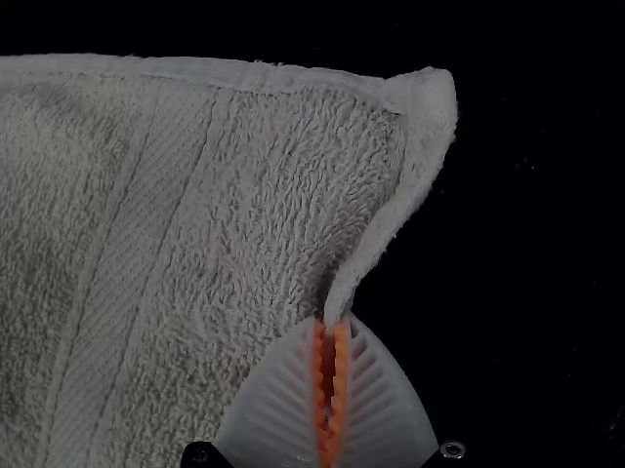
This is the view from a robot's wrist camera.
Estimate the distance from the camera to the spot at (352, 210). Answer in a sentence. The estimated depth of the spot at (352, 210) from the camera is 12.5 centimeters.
I'd like to know the distance between the spot at (342, 70) and the spot at (269, 111). Answer in a sentence. Taking depth into account, the spot at (342, 70) and the spot at (269, 111) are 2.2 centimeters apart.
At what distance from the camera does the spot at (312, 145) appear? Answer in a sentence. Along the camera's viewing axis, the spot at (312, 145) is 12.9 centimeters out.
What's the as-the-crow-flies distance from the spot at (266, 127) to the spot at (352, 210)? Answer in a sentence. From the spot at (266, 127) to the spot at (352, 210) it is 3.1 centimeters.
Checking: how far is the spot at (342, 70) from my camera right now? Answer in a sentence. The estimated depth of the spot at (342, 70) from the camera is 13.3 centimeters.
What's the distance from my viewpoint to the spot at (16, 72)? Answer in a sentence. Measured from the camera, the spot at (16, 72) is 15.3 centimeters away.
depth from camera for the spot at (353, 212)
Answer in a sentence. The spot at (353, 212) sits 12.5 centimeters from the camera.
